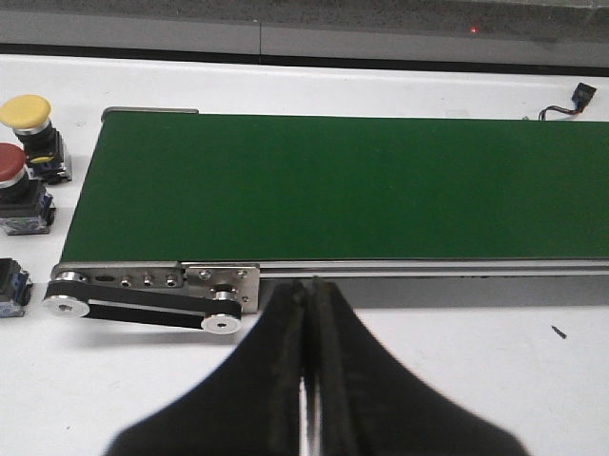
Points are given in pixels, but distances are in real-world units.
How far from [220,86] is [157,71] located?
0.076 m

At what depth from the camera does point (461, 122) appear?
1.379 ft

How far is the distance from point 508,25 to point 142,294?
499 mm

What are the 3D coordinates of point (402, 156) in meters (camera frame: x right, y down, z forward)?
(0.081, -0.042, 0.388)

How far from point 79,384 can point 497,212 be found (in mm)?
325

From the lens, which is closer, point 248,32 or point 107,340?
point 107,340

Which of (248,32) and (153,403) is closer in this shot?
(153,403)

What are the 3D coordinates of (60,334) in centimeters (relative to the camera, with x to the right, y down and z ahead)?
(-17.9, 9.3, 34.3)

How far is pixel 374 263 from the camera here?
323mm

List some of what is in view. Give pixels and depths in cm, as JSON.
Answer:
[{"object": "green conveyor belt", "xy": [343, 185], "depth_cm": 36.2}, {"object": "red button", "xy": [10, 171], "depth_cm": 34.2}, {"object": "yellow button", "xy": [27, 115], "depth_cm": 37.8}]

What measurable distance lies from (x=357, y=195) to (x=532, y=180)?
147mm

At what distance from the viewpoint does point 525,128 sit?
0.423 metres

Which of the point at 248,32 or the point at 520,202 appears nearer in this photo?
the point at 520,202

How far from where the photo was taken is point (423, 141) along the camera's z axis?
1.316ft

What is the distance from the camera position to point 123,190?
0.343 meters

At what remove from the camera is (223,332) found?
330 millimetres

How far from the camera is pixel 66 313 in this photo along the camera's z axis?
298 millimetres

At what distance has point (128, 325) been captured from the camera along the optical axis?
0.352 m
